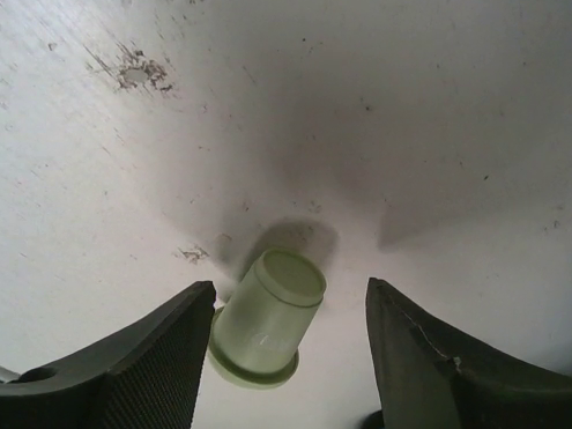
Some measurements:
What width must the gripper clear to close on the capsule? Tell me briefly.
0.028 m wide.

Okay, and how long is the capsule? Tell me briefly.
0.047 m, roughly.

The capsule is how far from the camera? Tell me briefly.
Around 0.144 m.

